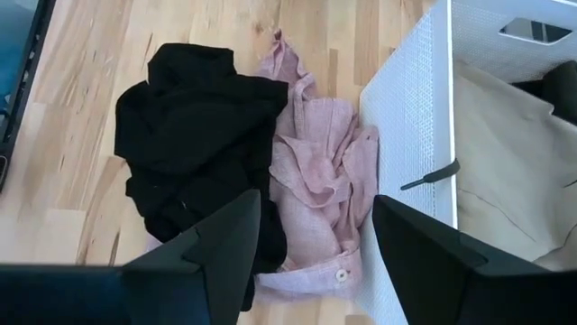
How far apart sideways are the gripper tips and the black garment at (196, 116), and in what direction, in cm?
Something like 10.4 cm left.

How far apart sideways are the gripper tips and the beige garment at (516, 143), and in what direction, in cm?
Something like 21.9 cm right.

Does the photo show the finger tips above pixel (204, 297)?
Yes.

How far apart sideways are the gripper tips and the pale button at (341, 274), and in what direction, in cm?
Something like 4.5 cm right.

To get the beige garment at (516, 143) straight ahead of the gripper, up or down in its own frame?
Move the gripper down.

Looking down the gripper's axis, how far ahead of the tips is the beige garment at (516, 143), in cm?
Roughly 18.6 cm.

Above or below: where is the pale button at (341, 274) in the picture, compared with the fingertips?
In the picture, the pale button at (341, 274) is below the fingertips.

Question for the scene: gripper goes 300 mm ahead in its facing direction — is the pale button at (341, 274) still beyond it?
no

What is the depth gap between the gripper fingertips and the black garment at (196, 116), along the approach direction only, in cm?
Approximately 19.9 cm.

